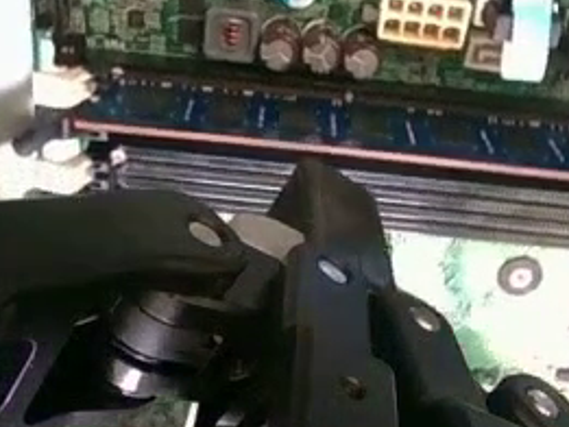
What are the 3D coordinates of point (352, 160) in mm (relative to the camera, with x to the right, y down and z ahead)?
(16, -12, 199)

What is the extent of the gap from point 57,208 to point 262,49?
93 mm

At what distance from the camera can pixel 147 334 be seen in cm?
10.5

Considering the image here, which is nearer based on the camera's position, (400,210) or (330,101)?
(330,101)

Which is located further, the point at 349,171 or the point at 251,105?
the point at 349,171

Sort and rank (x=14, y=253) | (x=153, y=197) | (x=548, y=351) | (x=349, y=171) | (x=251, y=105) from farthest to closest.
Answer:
1. (x=548, y=351)
2. (x=349, y=171)
3. (x=251, y=105)
4. (x=153, y=197)
5. (x=14, y=253)

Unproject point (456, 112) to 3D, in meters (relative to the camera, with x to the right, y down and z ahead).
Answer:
(0.038, -0.022, 0.192)

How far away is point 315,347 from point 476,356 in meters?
0.15

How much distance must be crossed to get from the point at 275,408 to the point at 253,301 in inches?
0.99

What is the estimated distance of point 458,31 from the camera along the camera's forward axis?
18.3 cm

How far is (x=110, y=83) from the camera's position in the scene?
7.40 inches

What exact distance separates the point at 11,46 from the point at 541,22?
122 millimetres

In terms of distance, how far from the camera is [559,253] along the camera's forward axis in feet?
0.73

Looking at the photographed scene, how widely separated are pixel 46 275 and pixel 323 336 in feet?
0.10

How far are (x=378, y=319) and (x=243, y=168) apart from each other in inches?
3.55

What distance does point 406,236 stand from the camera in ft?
0.72

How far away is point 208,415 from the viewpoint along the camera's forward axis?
10.8 cm

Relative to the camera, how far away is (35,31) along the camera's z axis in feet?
0.64

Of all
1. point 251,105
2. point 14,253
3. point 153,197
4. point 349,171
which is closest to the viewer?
point 14,253

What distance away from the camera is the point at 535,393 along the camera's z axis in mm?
115

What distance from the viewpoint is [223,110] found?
0.18 metres

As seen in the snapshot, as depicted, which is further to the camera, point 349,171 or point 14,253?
point 349,171

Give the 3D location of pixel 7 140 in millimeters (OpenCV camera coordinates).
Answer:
(-69, -18, 217)
